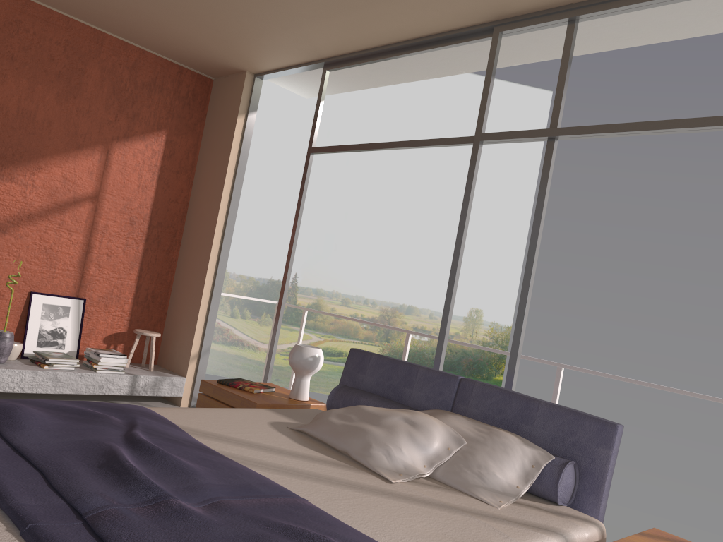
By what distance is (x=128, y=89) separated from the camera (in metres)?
5.66

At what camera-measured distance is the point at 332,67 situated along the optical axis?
5.16 meters

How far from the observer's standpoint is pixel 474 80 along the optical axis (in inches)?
925

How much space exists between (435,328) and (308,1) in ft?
64.1

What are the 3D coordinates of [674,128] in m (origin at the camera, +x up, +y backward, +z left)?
(0.71, -3.10, -1.55)

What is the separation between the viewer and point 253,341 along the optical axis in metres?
22.4

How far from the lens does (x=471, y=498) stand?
2.45m

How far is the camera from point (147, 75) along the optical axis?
5.77 meters

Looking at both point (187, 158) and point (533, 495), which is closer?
point (533, 495)

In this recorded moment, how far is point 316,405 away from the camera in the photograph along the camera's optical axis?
12.8 feet

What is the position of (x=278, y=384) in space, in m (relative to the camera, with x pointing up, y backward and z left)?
(-4.07, -22.49, 2.98)

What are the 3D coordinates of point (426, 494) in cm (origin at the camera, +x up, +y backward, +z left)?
(-86, -240, -25)

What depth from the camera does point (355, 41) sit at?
470 cm

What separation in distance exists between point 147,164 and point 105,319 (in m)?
1.49

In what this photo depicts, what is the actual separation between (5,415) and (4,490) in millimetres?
724

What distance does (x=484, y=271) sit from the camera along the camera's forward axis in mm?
23319

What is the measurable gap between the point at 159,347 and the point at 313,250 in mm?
16705

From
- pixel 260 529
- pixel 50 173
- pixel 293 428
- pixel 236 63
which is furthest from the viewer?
pixel 236 63

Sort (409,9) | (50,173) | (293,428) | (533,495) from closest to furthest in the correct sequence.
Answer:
(533,495) < (293,428) < (409,9) < (50,173)

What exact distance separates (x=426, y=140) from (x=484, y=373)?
19.9 metres

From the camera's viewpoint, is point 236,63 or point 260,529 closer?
point 260,529

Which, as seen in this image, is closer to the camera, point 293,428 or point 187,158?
point 293,428

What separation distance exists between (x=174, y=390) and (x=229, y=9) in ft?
10.6
